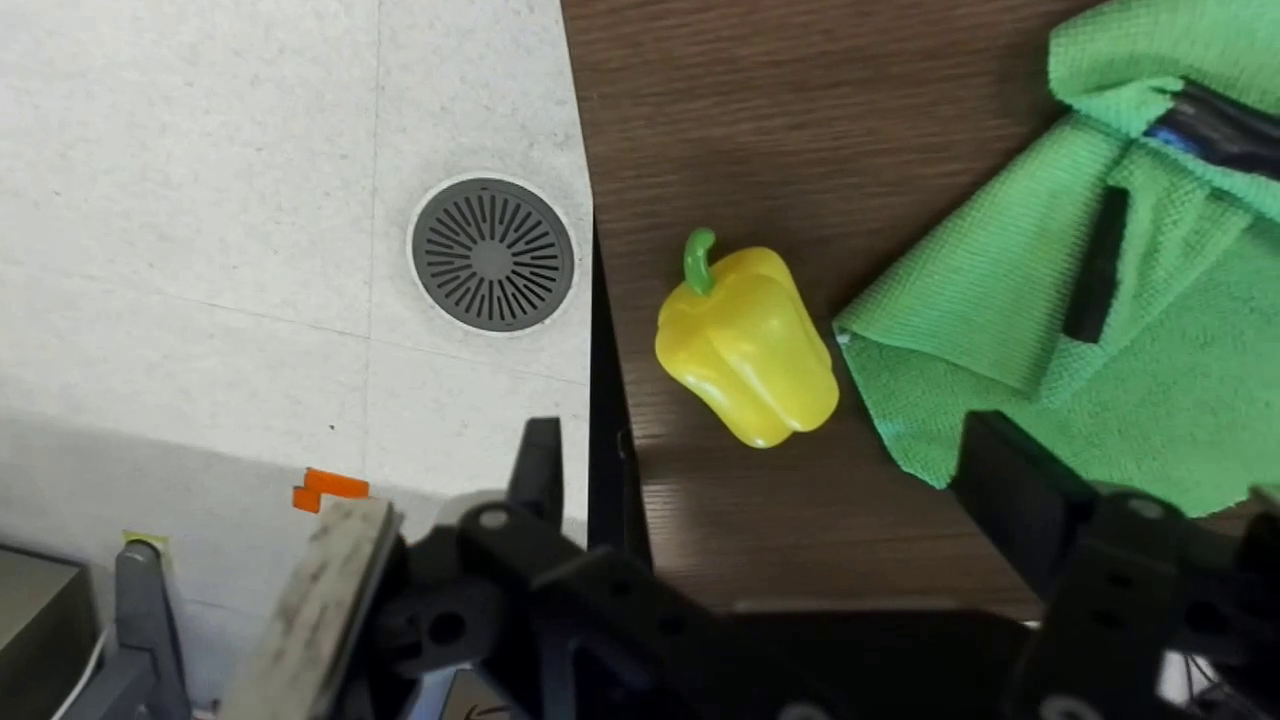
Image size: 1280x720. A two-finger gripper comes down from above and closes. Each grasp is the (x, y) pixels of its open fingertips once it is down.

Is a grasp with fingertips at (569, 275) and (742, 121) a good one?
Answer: No

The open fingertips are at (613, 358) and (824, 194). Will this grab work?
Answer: Yes

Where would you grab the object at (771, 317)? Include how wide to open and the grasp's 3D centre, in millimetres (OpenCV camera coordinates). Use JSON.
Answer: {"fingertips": [[683, 415], [812, 209]], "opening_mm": 85, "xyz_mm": [34, -14, 241]}

